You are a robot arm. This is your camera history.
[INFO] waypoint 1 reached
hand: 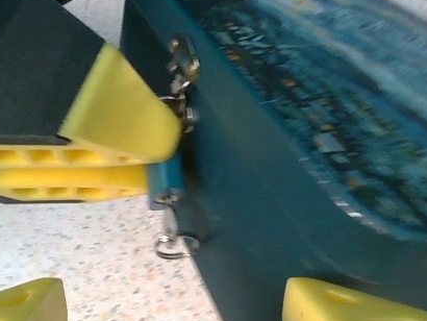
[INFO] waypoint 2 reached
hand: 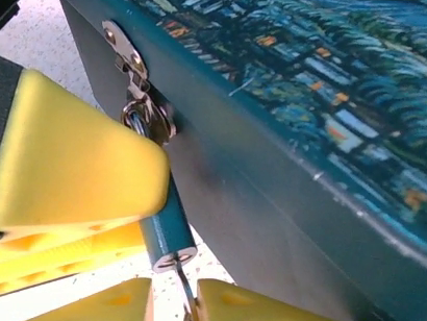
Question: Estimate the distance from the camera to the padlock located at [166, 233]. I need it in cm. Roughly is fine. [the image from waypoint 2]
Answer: 9 centimeters

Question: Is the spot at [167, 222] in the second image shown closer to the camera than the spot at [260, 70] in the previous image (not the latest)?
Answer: yes

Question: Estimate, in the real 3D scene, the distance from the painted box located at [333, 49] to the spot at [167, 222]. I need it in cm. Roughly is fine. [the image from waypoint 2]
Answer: 5 centimeters

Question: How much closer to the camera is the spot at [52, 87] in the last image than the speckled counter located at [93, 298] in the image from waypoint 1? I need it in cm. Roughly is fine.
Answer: 17 centimeters

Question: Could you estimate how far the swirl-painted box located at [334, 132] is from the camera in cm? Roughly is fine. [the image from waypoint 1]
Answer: 11 centimeters

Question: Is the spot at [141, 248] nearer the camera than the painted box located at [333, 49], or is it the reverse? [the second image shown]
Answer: the painted box located at [333, 49]

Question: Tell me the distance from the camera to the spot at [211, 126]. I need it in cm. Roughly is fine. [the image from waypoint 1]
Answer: 13 centimeters

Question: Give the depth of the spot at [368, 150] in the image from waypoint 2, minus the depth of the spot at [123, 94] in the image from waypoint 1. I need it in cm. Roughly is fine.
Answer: -6 centimeters

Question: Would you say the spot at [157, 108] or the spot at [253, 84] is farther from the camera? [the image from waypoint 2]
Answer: the spot at [157, 108]

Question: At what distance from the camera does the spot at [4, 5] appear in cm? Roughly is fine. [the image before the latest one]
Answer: 13 centimeters

